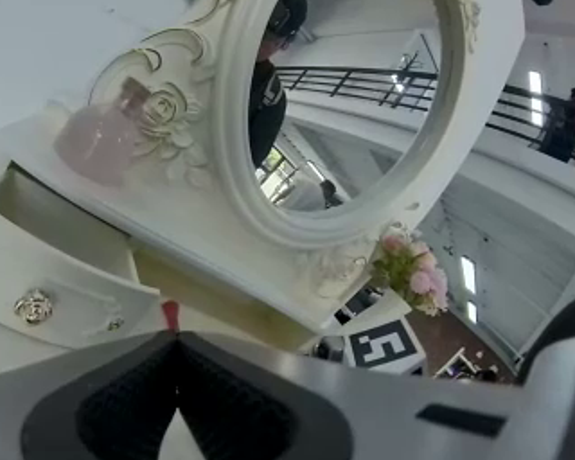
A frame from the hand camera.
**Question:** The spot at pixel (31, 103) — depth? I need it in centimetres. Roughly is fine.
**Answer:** Approx. 22cm.

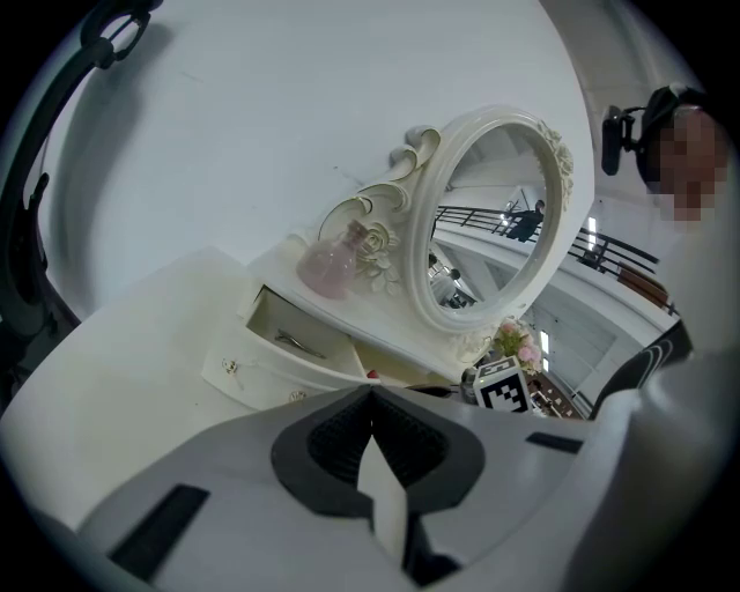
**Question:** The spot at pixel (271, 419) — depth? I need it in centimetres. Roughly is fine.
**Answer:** Approx. 6cm.

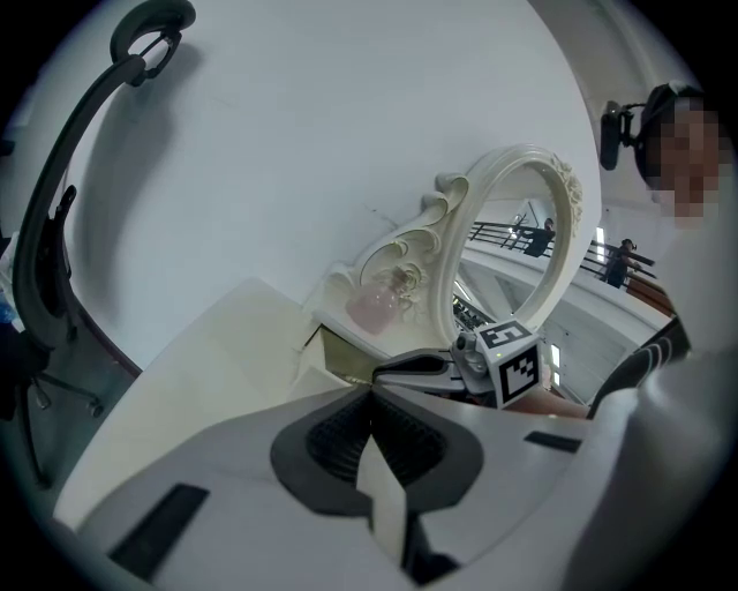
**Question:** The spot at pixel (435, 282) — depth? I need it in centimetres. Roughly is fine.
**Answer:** Approx. 36cm.

